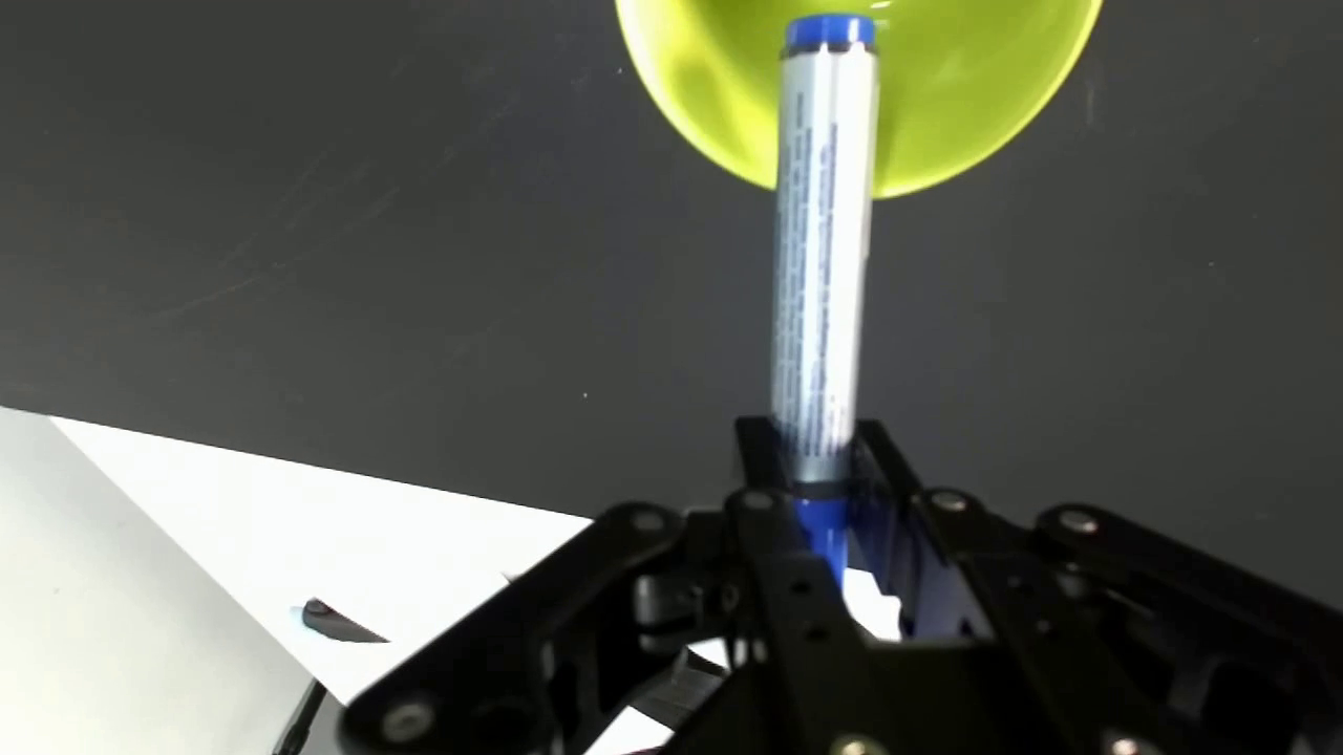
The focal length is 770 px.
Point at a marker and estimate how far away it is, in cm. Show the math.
Pixel: (827, 95)
Endpoints: (775, 293), (862, 298)
Size in pixels = √((862 − 775)² + (298 − 293)²) = 87 px
Actual size ≈ 1.7 cm
Depth = focal length × actual size / size in pixels = 770 × 1.7 / 87 = 15.0 cm
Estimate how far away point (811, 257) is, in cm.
14.7
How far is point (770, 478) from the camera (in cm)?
13.9
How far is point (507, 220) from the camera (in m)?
0.331
